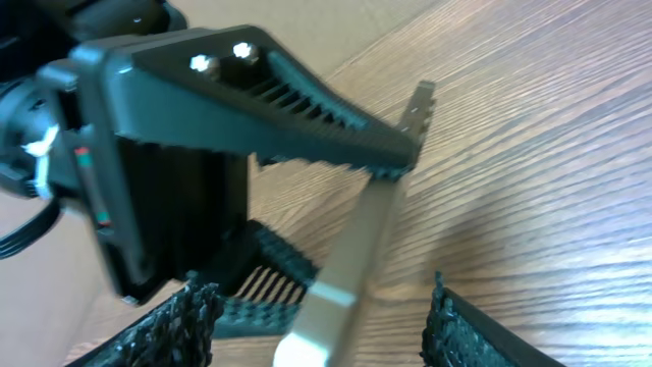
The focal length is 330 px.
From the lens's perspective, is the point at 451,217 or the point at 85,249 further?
the point at 85,249

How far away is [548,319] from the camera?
19.1 cm

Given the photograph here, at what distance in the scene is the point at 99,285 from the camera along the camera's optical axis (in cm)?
73.1

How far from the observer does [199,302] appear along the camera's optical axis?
8.5 cm

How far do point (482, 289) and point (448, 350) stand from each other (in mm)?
164

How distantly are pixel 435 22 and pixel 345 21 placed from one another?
128mm

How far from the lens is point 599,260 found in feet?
0.62

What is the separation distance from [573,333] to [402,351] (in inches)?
4.15

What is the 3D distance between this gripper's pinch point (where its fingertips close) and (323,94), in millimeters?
65

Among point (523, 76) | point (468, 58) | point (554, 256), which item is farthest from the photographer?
point (468, 58)

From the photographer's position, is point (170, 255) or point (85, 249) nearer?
point (170, 255)

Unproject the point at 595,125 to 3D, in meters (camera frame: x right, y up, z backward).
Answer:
(0.191, 0.039, -0.230)

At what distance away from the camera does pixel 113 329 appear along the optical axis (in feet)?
1.91

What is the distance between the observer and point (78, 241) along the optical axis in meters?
0.73

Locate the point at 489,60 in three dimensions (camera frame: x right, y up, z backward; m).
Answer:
(0.166, 0.121, -0.327)

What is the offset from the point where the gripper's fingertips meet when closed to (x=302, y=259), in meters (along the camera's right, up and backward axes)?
(-0.010, -0.003, -0.068)

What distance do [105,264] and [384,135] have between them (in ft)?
0.38

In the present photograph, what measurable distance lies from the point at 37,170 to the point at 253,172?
0.42m

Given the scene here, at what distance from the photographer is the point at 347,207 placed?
353 mm

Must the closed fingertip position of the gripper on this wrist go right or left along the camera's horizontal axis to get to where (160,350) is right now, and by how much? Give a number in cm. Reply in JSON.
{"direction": "left", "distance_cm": 3.2}

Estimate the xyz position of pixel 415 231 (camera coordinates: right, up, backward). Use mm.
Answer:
(78, -42, -282)

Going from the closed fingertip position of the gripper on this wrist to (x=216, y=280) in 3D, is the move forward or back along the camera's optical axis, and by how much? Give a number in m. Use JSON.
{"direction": "forward", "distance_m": 0.055}

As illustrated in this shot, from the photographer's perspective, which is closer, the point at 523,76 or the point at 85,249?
the point at 523,76

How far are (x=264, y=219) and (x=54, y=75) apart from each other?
0.37 metres

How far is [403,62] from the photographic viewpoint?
423mm

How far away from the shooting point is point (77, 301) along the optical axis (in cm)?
69.3

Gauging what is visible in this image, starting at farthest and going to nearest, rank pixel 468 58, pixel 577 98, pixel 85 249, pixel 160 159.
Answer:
pixel 85 249 > pixel 468 58 > pixel 577 98 > pixel 160 159
